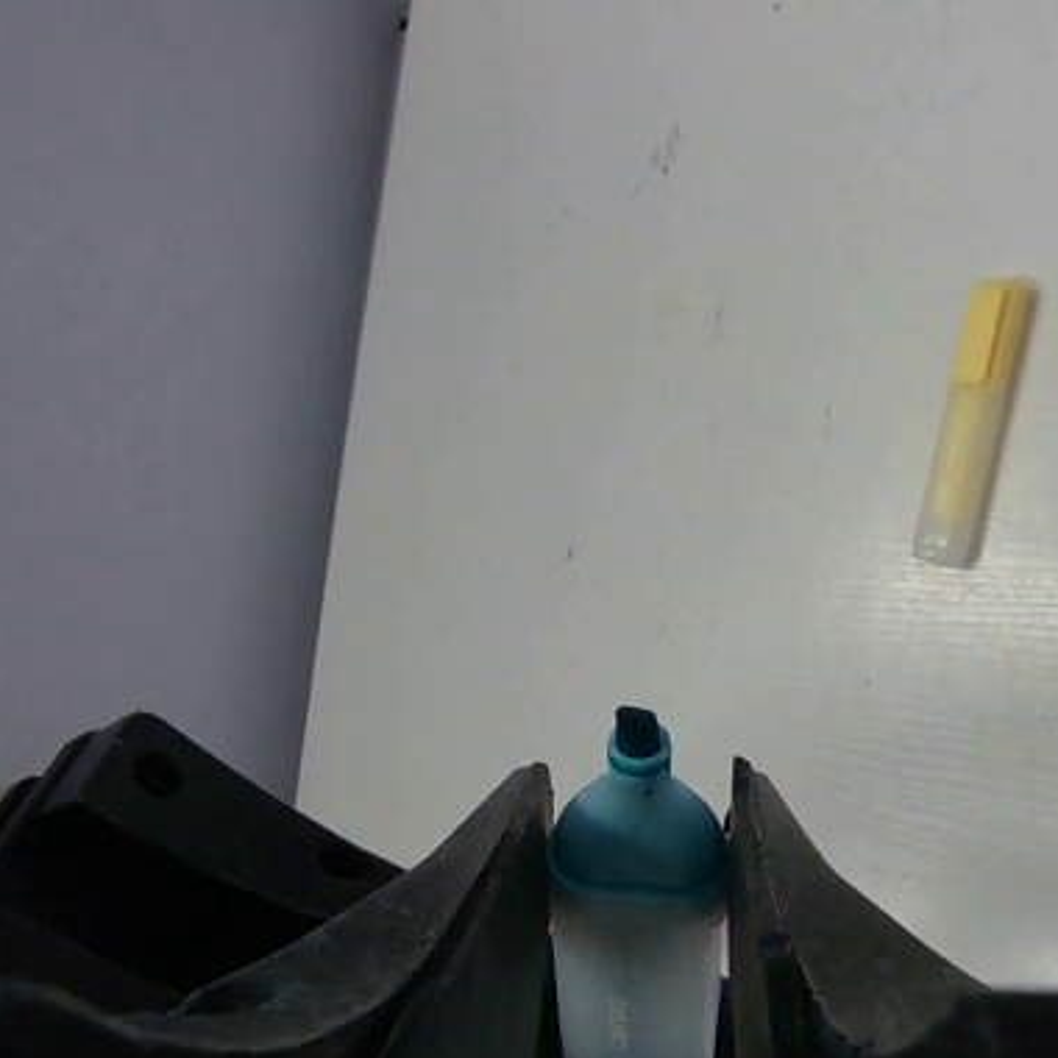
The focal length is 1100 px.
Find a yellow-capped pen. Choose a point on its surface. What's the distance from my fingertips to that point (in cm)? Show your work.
Where the fingertips would meet: pixel (640, 799), depth ≈ 14.9 cm
Yellow-capped pen: pixel (987, 360), depth ≈ 44.3 cm
Forward = object depth − fingertip depth = 44.3 − 14.9 = 29.4 cm
Right of the fingertips ≈ 13.0 cm
Down from the fingertips ≈ -14.1 cm
Total distance = √(forward² + right² + down²) = √(29.4² + 13.0² + (-14.1)²) = 35.1 cm
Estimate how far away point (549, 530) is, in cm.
60.8
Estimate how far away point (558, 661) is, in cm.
59.6
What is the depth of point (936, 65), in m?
0.482
